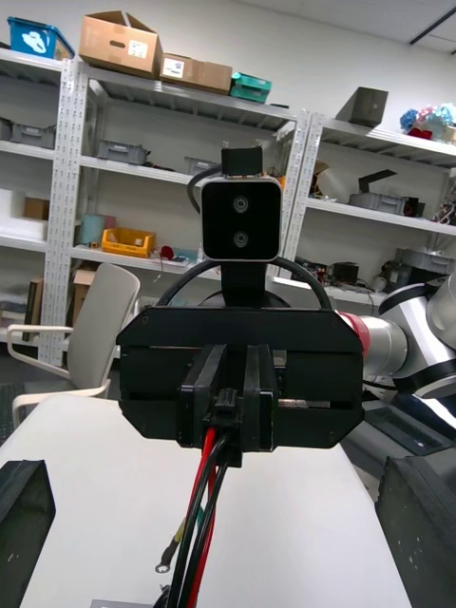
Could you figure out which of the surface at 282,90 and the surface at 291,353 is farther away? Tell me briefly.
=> Farther: the surface at 282,90
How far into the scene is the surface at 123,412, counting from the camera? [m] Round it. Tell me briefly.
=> Estimated at 0.2 metres.
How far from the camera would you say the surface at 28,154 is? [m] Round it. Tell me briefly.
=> It's 2.2 metres away.
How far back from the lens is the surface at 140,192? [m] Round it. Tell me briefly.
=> I'd estimate 2.6 metres.
